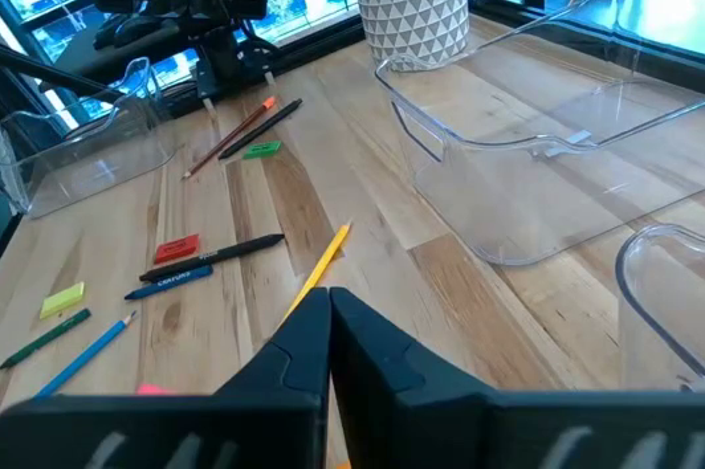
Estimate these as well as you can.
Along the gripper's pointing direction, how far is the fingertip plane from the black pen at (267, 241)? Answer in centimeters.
Around 27 centimeters forward.
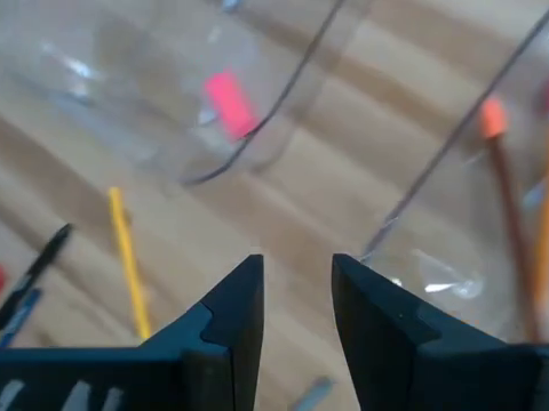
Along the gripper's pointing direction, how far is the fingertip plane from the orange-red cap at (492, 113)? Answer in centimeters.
Around 15 centimeters forward.
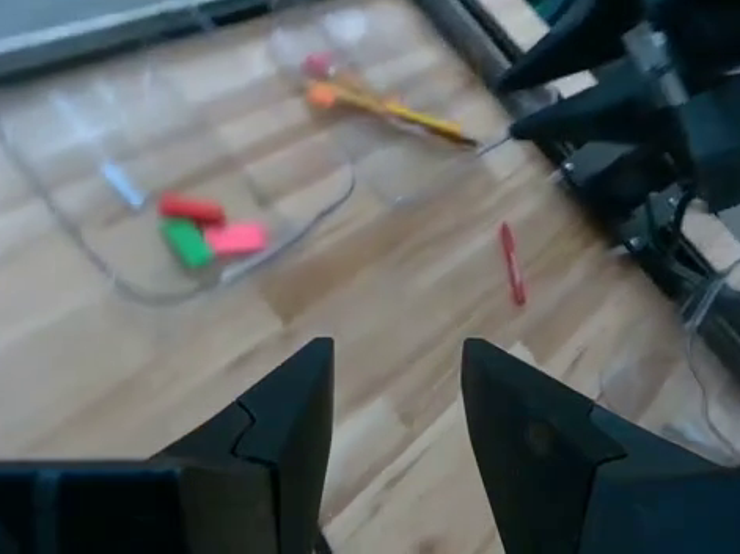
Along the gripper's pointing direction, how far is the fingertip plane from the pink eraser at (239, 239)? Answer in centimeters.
Around 29 centimeters forward.
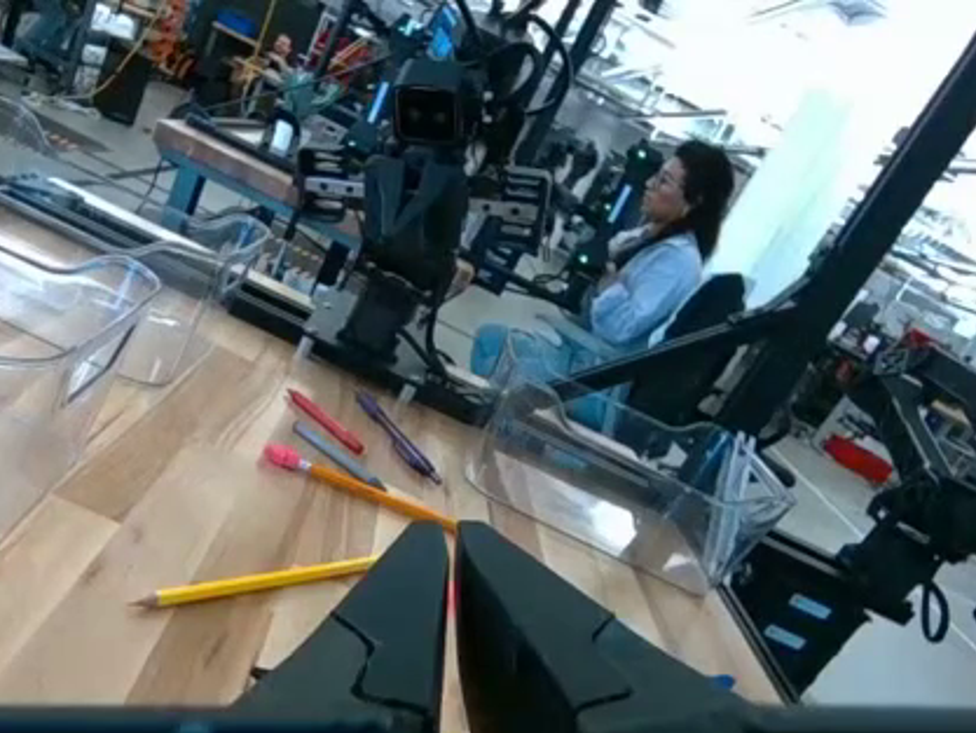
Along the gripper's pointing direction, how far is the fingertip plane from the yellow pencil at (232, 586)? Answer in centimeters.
Around 22 centimeters forward.
